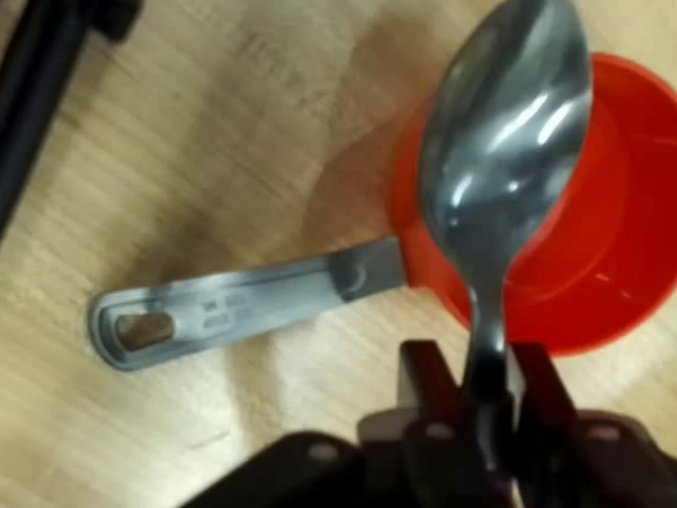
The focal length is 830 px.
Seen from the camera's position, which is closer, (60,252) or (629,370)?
(60,252)

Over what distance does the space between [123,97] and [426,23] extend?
3.26 inches

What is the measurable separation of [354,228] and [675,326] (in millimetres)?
123

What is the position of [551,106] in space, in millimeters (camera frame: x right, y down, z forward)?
(41, -28, 161)

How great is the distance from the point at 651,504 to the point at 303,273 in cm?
10.4

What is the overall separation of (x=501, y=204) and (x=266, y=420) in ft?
0.308

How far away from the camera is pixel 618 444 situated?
0.124 metres

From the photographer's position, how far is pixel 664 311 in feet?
0.889

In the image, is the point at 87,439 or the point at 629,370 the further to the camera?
the point at 629,370

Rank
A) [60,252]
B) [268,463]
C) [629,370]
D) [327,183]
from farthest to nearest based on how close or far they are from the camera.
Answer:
[629,370], [327,183], [60,252], [268,463]

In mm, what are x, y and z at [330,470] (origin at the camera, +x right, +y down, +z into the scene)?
(-1, 30, 114)

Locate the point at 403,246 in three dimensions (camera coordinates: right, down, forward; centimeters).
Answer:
(1.5, -0.2, 19.5)

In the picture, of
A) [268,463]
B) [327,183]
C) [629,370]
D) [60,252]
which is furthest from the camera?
[629,370]

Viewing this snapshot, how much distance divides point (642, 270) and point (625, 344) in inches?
2.24

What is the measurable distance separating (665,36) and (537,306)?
9.7 cm

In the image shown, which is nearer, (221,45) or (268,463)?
(268,463)

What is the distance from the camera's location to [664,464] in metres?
0.122

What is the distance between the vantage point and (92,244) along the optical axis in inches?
7.72

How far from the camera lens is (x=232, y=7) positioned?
8.00 inches

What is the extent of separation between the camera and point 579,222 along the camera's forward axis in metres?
0.234

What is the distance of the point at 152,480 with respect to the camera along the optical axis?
20.8cm

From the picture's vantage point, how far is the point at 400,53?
8.75 inches

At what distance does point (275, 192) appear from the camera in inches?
8.36
